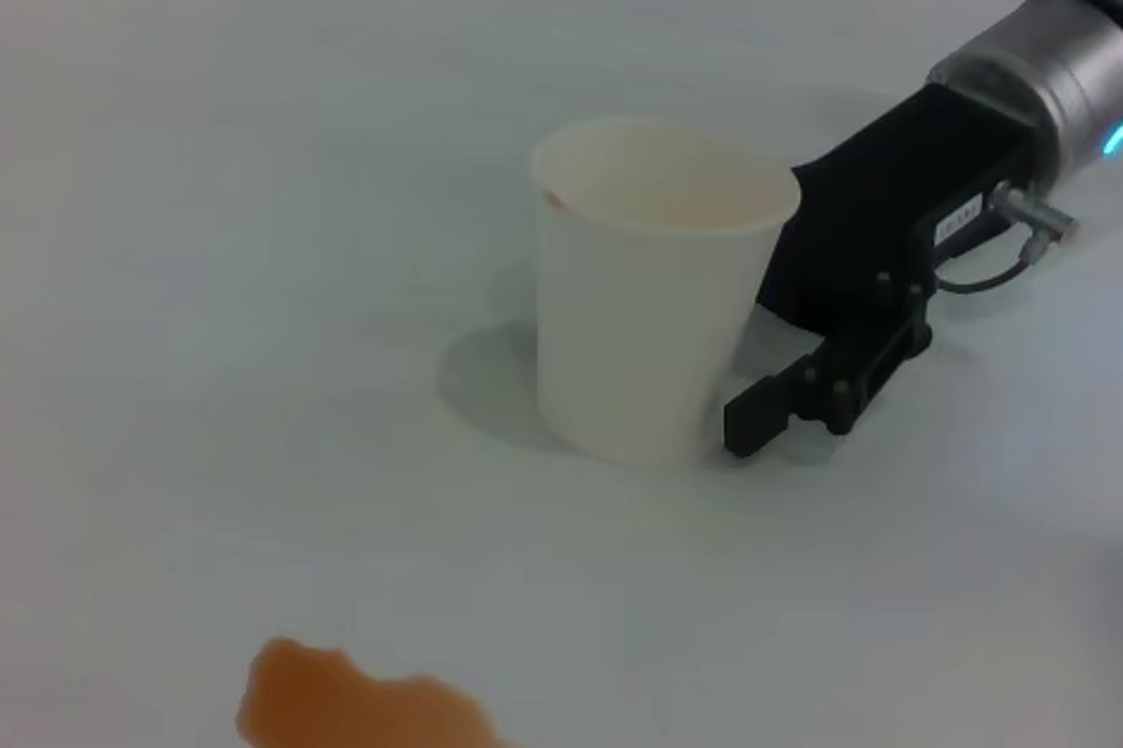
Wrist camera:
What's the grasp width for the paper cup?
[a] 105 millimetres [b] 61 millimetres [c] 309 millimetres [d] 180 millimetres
b

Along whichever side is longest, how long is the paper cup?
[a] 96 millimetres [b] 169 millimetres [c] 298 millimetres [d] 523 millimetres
a

